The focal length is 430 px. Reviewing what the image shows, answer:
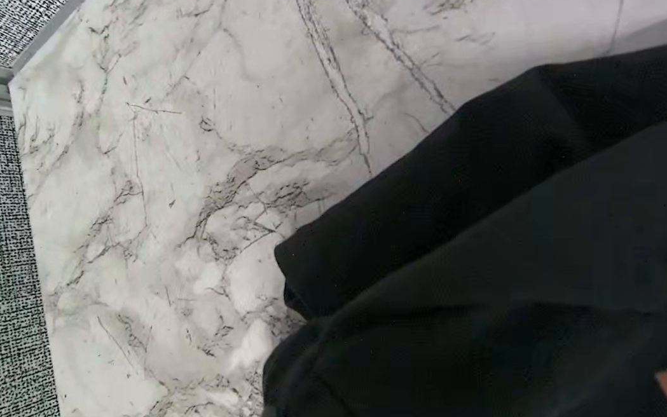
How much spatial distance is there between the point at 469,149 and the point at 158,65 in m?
0.221

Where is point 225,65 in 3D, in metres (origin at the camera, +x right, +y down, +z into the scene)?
(-0.069, -0.085, 0.259)

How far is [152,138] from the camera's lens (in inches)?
11.59

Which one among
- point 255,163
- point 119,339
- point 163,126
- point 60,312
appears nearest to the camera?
point 255,163

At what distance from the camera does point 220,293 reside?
0.270 meters

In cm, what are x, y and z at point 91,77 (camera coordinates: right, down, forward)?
(-20.2, -10.2, 32.8)

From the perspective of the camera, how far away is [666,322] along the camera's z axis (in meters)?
0.153

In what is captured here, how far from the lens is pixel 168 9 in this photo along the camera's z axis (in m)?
0.282

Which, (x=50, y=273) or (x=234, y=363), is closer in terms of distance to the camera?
(x=234, y=363)

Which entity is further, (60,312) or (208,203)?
(60,312)

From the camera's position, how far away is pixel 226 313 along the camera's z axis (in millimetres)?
269

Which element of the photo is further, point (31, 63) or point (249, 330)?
point (31, 63)

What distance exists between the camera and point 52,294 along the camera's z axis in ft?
1.198

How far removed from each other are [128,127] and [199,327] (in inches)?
5.96

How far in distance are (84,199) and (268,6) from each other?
223 millimetres

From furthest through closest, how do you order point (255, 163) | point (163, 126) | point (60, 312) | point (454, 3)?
1. point (60, 312)
2. point (163, 126)
3. point (255, 163)
4. point (454, 3)

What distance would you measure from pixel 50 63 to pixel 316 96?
0.290m

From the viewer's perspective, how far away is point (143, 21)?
0.296 meters

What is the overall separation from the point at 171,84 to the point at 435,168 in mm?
193

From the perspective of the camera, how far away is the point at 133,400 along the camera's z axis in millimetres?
315

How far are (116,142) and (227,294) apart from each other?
0.151 metres

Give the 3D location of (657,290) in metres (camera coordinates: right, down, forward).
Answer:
(0.100, 0.024, 0.149)

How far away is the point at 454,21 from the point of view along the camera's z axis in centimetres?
19.5
